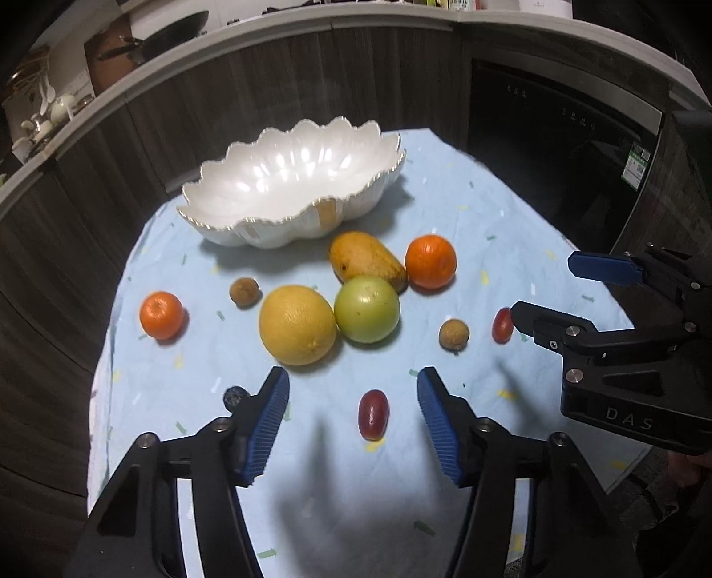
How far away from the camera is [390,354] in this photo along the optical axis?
19.7 centimetres

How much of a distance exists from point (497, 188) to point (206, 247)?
1.259ft

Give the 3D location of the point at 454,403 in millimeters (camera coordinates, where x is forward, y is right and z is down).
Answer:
(86, 35, 35)

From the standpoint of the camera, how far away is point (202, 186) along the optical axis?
1.015 ft

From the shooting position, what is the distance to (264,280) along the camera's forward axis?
0.259m

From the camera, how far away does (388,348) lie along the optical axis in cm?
20.0

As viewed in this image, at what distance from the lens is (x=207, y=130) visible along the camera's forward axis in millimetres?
562

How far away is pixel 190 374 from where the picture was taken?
0.656ft

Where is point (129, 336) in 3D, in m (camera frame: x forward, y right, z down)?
(0.228, -0.249, 0.038)

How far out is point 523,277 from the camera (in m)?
0.222

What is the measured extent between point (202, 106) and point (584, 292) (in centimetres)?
86.5

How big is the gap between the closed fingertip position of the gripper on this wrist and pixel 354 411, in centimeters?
5.7

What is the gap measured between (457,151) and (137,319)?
0.508m

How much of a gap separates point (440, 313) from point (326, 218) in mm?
127

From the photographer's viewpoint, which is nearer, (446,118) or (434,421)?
(434,421)

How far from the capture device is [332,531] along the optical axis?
0.124 m

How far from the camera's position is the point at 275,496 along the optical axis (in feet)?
0.457

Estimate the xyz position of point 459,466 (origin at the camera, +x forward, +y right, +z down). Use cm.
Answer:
(6.1, 2.9, 4.5)

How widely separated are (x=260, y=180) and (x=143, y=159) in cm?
55.2

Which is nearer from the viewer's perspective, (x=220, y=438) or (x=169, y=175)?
(x=220, y=438)

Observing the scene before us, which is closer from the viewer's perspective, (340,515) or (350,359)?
(340,515)

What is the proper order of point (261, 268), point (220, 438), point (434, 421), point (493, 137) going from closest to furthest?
1. point (220, 438)
2. point (434, 421)
3. point (261, 268)
4. point (493, 137)

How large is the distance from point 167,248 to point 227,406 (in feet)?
0.871

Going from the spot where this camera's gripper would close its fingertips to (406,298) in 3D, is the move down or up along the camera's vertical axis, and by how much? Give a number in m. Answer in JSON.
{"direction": "up", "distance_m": 0.038}

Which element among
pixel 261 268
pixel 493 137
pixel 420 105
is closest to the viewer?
pixel 261 268

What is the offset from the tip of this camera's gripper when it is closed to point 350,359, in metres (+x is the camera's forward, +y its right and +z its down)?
(0.067, -0.002, 0.007)

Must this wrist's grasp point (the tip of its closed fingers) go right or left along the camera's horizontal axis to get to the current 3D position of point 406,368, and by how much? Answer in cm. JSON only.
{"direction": "right", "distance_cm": 3.8}
